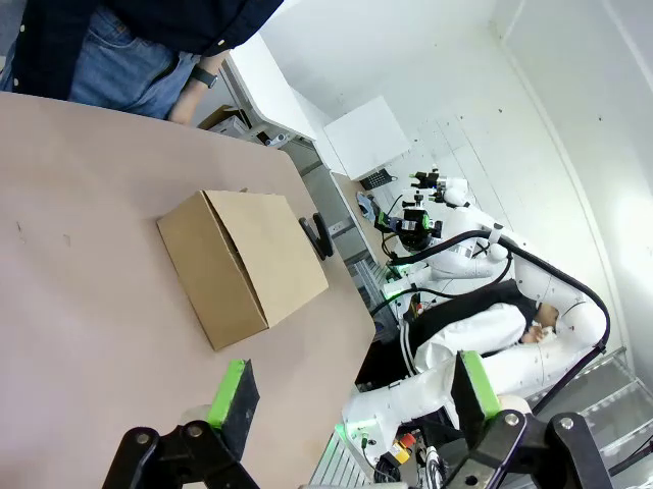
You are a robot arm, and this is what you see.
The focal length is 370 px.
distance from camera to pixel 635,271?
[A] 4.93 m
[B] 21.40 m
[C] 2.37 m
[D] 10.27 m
C
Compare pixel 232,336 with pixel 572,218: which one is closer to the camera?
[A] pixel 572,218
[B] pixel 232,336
B
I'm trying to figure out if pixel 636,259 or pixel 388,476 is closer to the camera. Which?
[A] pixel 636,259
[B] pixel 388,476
B
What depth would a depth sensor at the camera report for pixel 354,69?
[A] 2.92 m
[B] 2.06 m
A
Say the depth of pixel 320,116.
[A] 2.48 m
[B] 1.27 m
A
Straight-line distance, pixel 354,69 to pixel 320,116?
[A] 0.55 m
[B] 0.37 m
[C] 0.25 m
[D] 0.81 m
D
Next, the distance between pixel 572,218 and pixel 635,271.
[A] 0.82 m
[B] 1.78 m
A
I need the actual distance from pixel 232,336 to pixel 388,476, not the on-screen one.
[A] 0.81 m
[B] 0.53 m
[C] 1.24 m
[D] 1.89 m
A
